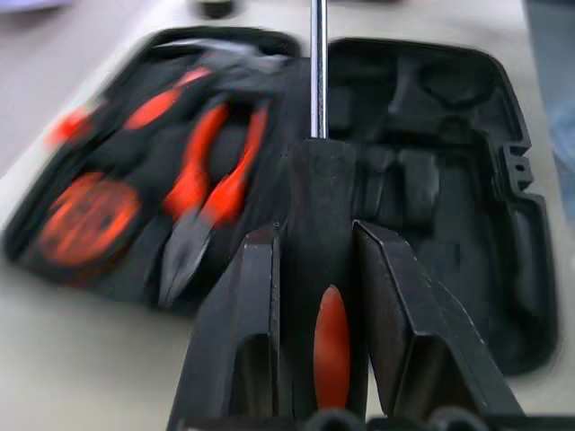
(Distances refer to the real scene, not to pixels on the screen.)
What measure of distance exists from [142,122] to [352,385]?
0.705 feet

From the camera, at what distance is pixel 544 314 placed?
15.7 centimetres

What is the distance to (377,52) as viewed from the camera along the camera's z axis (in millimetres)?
277

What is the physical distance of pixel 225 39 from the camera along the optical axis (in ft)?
0.951

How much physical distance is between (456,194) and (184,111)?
0.181m

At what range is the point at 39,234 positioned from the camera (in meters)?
0.190

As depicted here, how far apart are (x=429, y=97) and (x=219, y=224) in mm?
168

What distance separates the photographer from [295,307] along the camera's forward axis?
3.15 inches

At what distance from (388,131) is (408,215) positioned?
67 millimetres

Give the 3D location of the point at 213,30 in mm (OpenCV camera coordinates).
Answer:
(-61, -156, 293)

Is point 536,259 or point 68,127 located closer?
point 536,259

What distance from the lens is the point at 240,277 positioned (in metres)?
0.069

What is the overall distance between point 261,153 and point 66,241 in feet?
0.384

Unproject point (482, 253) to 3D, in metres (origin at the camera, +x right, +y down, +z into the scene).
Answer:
(0.105, 0.019, 0.192)

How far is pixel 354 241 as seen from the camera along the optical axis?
89 mm

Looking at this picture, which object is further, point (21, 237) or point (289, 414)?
point (21, 237)

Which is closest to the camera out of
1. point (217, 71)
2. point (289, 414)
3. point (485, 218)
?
point (289, 414)

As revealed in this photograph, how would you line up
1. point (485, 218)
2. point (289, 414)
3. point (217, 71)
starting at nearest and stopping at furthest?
1. point (289, 414)
2. point (485, 218)
3. point (217, 71)

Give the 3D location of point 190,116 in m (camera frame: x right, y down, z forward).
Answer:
(-0.064, -0.068, 0.236)

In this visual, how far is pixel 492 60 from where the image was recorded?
0.255 m

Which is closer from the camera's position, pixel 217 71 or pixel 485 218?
pixel 485 218

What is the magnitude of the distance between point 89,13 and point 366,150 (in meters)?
0.342

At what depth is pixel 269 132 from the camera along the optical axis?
8.85 inches
